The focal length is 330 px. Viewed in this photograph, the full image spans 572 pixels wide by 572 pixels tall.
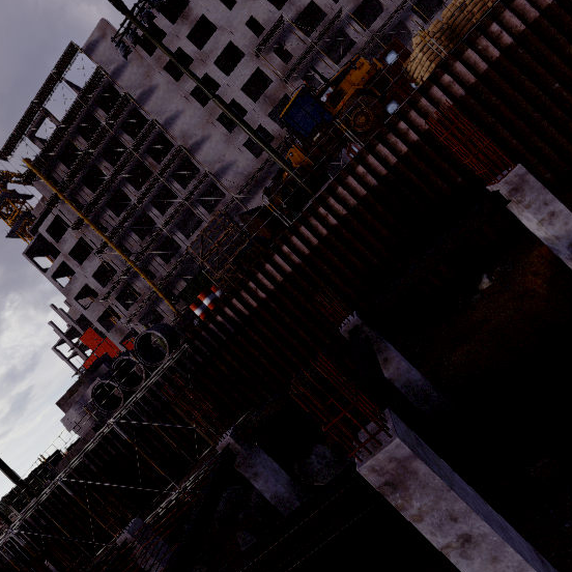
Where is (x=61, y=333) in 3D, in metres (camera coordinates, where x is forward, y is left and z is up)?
(69.58, 48.04, -10.01)

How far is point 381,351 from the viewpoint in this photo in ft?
28.2

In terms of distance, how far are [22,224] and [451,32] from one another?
63316 mm

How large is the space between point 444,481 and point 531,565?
1284 mm

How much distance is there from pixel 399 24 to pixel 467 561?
1679 inches

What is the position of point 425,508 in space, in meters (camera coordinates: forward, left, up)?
(3.72, -1.51, -2.42)

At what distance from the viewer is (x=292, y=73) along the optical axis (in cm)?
3311

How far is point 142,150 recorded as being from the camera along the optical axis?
36.8 metres

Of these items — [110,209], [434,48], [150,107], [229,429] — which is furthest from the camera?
[110,209]

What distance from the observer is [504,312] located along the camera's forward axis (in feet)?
32.3

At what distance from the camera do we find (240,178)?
36036 mm

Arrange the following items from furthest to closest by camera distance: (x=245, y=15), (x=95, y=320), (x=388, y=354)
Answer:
(x=95, y=320) → (x=245, y=15) → (x=388, y=354)

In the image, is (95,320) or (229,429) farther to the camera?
(95,320)

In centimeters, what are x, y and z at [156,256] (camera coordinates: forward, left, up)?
(3872, 1537, 352)

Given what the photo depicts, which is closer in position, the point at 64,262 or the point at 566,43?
the point at 566,43

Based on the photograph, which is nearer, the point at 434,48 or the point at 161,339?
the point at 434,48

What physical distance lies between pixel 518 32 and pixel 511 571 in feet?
47.1

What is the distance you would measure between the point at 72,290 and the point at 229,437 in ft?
133

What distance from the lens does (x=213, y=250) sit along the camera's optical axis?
1416cm

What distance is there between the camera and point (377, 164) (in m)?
12.0

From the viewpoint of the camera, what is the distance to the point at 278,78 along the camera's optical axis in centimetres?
3385

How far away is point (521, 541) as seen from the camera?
4.12 meters

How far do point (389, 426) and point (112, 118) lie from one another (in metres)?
42.7
